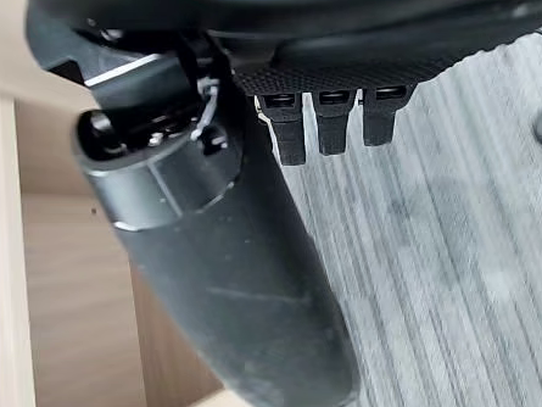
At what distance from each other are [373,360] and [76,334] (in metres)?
0.50

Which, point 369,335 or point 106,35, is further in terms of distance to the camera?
point 369,335

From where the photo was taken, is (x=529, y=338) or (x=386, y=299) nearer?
(x=529, y=338)

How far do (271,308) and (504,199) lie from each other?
57.6cm

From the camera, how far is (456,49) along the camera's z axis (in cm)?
5.9

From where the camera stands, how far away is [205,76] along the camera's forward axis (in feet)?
0.20

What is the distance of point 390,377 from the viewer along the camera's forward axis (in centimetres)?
61.5

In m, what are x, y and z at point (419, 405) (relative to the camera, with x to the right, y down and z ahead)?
(0.235, 0.318, 0.588)

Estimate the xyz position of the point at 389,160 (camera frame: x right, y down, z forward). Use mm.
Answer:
(207, -76, 630)

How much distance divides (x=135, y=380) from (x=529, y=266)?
68.9 centimetres

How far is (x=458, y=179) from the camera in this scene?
568 mm

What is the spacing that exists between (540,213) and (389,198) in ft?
0.70

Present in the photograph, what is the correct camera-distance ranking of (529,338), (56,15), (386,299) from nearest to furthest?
1. (56,15)
2. (529,338)
3. (386,299)

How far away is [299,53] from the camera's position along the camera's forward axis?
60 millimetres

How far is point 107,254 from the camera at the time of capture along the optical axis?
714 millimetres

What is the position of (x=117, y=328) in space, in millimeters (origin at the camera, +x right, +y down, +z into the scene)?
(-281, 229, 697)

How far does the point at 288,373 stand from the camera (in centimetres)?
8.2

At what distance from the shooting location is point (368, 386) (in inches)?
24.89

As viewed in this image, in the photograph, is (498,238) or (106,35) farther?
(498,238)

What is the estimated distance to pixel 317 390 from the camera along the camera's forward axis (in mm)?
87

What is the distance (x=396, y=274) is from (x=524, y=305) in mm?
180

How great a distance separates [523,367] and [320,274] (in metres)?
0.59

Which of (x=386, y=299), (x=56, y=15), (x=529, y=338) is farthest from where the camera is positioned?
(x=386, y=299)
